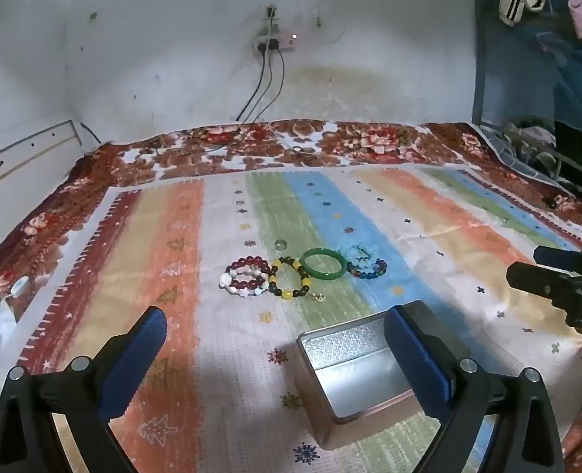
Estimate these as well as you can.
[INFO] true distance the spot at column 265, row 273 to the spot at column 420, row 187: 56 cm
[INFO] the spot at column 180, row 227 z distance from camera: 51 cm
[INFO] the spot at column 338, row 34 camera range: 94 cm
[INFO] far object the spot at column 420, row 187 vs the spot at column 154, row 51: the spot at column 154, row 51
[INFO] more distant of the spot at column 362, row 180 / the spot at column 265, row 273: the spot at column 362, row 180
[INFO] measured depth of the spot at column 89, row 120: 91 cm
